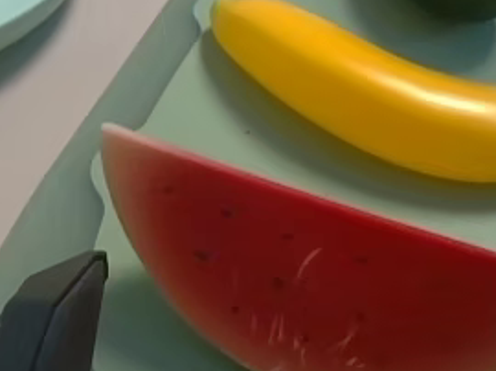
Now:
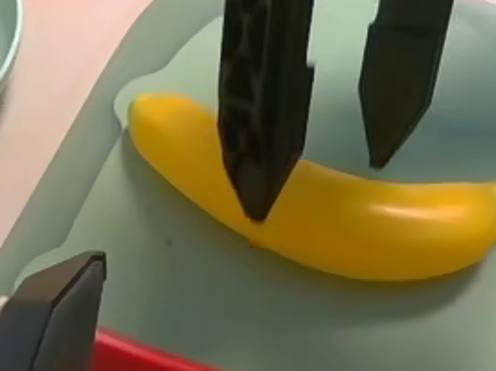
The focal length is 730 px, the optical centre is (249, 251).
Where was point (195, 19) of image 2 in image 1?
out of view
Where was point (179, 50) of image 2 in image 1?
out of view
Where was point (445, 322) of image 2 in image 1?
out of view
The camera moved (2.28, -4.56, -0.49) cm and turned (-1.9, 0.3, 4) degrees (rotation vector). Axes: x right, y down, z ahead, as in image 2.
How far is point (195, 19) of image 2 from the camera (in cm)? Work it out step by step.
In image 1: out of view, so can't triangulate
Depth by eye ≈ 33.3 cm
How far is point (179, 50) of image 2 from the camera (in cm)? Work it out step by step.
In image 1: out of view, so can't triangulate
Depth by eye ≈ 32.1 cm
